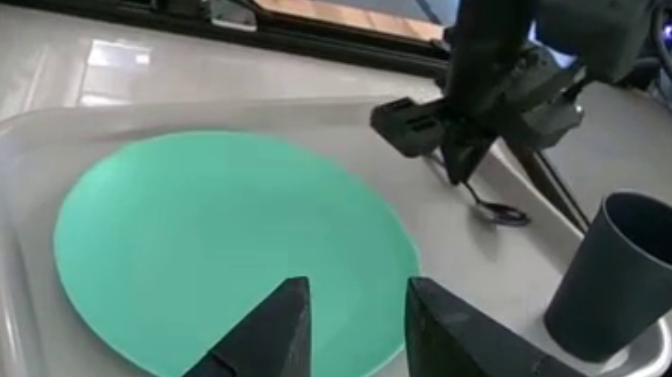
> Quick check: how far is the surface at (560, 198) from the oval bowl at pixel (501, 211)?
A: 8.3 centimeters
B: 5.2 centimeters
C: 13.3 centimeters
D: 21.4 centimeters
A
> What's the as-the-crow-flies distance from the surface at (594, 308) to the surface at (654, 84)?
A: 347.0 centimeters
B: 760.0 centimeters
C: 513.5 centimeters
A
> I want the one farther from the camera, the surface at (560, 198) or the surface at (650, 144).
A: the surface at (560, 198)
B: the surface at (650, 144)
B
> Please tell me whether the oval bowl at pixel (501, 211) or the surface at (27, 260) is farther from the camera.
A: the surface at (27, 260)
B: the oval bowl at pixel (501, 211)
B
> Depth estimate for the surface at (193, 165), please.
A: 25.0 centimeters
B: 85.4 centimeters
C: 13.5 centimeters
D: 46.2 centimeters
D
> Give me the depth of the surface at (654, 84).
A: 181.0 centimeters
B: 648.6 centimeters
C: 1227.8 centimeters
D: 342.7 centimeters
D
> How far into the scene is the surface at (155, 325), counting from the camera?
A: 34.7 centimeters
B: 13.2 centimeters
C: 21.4 centimeters
A
